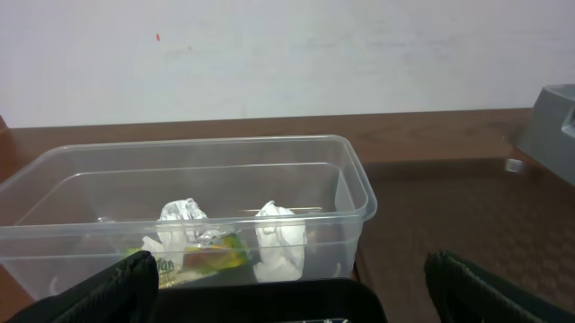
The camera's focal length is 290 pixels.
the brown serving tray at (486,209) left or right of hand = right
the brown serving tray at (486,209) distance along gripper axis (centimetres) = 22.4
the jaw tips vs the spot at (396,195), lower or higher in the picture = lower
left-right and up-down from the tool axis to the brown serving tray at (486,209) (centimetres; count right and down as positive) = 24.2, 13.7
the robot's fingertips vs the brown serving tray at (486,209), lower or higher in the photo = lower
